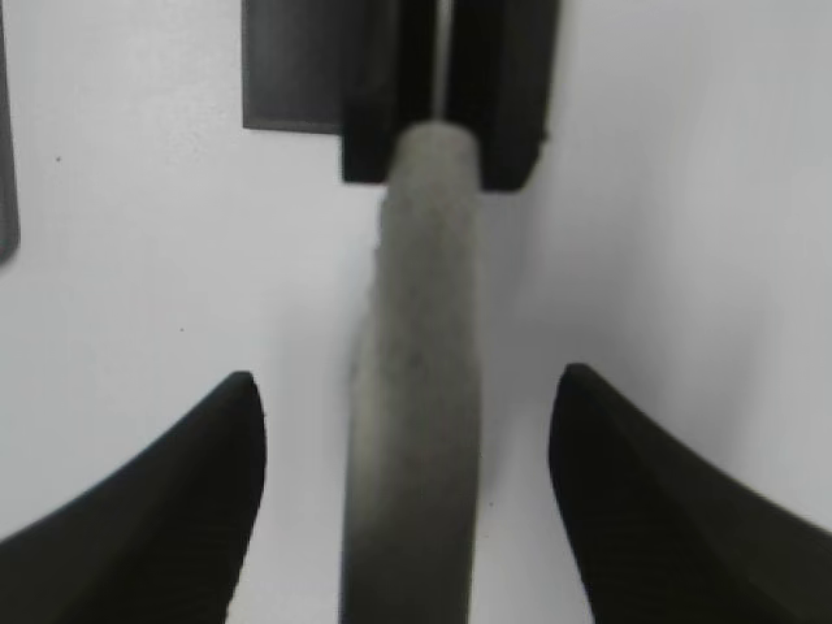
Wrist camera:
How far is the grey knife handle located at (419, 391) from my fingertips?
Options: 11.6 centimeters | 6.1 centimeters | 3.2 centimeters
6.1 centimeters
